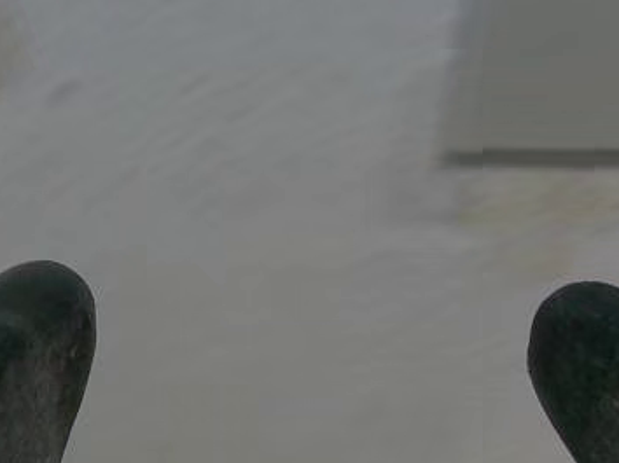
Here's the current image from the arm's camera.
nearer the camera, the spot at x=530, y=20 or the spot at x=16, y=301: The spot at x=16, y=301.
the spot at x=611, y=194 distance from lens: 10.6 in.
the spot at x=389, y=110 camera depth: 9.1 in.
